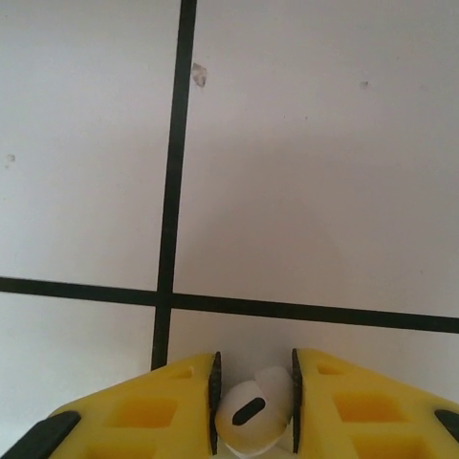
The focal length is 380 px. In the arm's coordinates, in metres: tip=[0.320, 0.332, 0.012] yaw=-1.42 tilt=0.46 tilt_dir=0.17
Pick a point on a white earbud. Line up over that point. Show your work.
White earbud: at (249, 416)
Where the gripper would land: (254, 372)
Gap right in the picture ≈ -0.002 m
Gap up in the picture ≈ -0.004 m
Picture right, in the arm's axes = (cos(yaw), sin(yaw)) = (cos(-1.42), sin(-1.42)) = (0.150, -0.989)
Picture up, in the arm's axes = (-sin(yaw), cos(yaw)) = (0.989, 0.150)
Move = gap right × picture right + gap up × picture up = -0.002 × (0.150, -0.989) + (-0.004) × (0.989, 0.150) = (-0.004, 0.001) m
New position = tip + move = (0.320, 0.332) + (-0.004, 0.001) = (0.316, 0.333) m
Distance to move = √((-0.004)² + 0.001²) = 0.004 m
Lined up before the move (within 0.02 m)? 0.004 < 0.02, so yes
